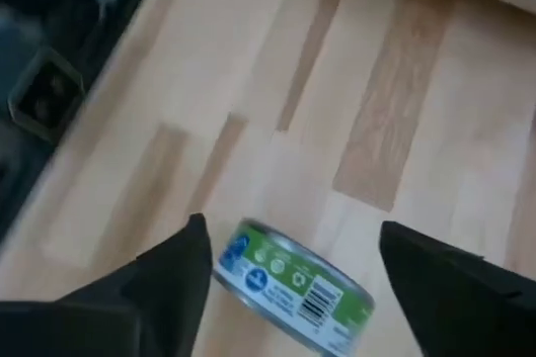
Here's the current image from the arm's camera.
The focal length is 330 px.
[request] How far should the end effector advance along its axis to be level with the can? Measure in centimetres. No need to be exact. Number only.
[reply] 1
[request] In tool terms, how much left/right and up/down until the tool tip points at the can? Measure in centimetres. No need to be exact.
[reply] left 0, then down 3
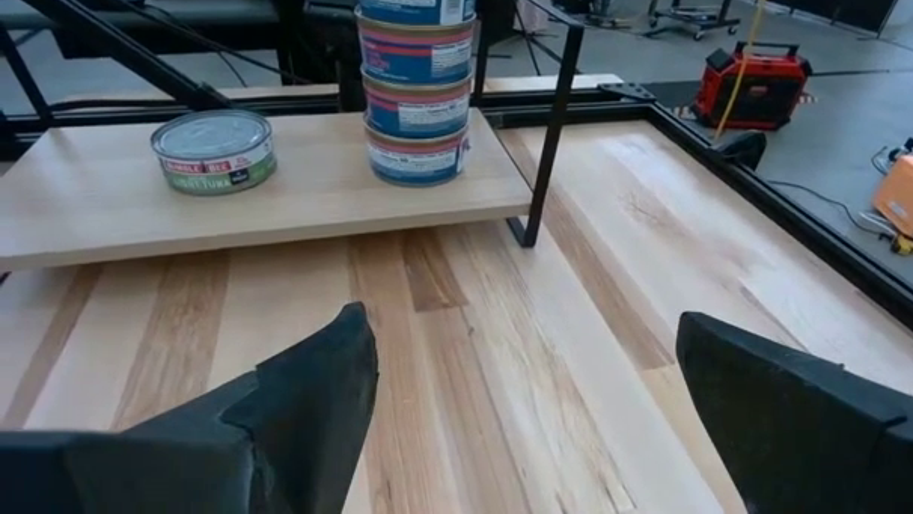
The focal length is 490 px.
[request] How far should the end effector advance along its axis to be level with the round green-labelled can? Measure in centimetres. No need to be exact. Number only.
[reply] 27
